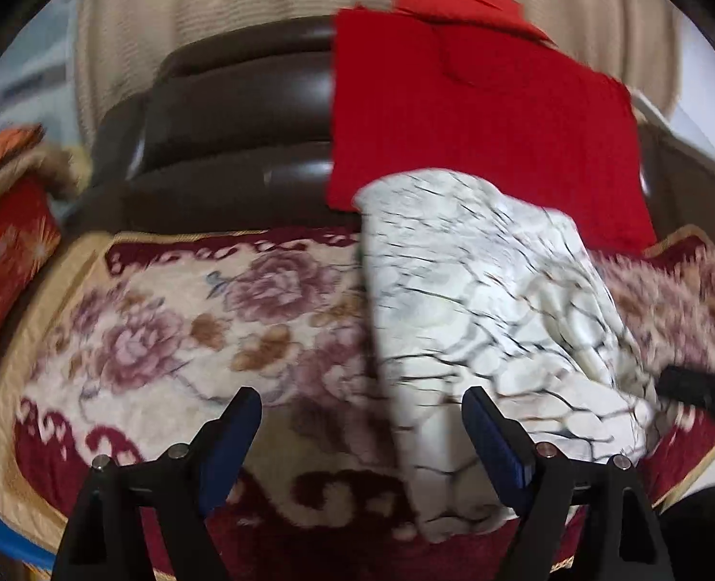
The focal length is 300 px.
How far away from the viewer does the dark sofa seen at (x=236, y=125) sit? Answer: Around 50.7 cm.
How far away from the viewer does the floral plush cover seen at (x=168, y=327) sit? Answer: Around 28.9 cm.
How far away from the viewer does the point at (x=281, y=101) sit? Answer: Around 49.3 cm.
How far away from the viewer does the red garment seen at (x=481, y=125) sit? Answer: Around 50.6 cm.
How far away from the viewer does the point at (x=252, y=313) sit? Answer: Around 30.7 cm.
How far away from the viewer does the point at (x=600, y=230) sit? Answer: Around 51.6 cm.
